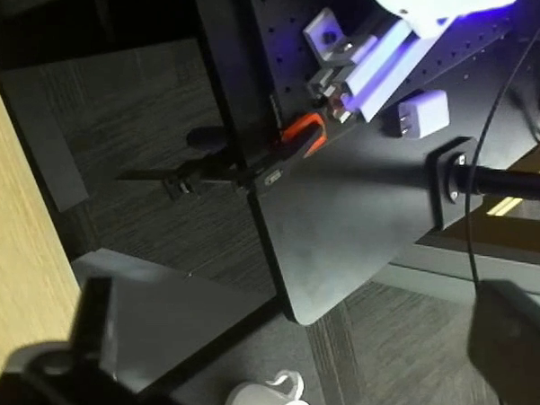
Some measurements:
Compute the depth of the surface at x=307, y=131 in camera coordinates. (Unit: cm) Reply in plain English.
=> About 58.6 centimetres from the camera.
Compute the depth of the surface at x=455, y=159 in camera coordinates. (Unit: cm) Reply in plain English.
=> About 76.7 centimetres from the camera.
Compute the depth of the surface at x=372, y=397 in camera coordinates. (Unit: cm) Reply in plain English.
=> About 207.4 centimetres from the camera.
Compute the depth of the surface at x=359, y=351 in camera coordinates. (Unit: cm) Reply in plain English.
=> About 200.7 centimetres from the camera.
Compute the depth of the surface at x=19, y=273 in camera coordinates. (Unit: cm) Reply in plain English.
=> About 43.4 centimetres from the camera.
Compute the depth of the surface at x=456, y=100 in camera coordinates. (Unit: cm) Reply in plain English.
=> About 76.1 centimetres from the camera.
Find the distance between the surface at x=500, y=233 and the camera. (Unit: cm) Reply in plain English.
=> It's about 167.3 centimetres away.
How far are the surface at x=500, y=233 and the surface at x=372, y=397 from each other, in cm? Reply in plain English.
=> 70.0 centimetres or so.
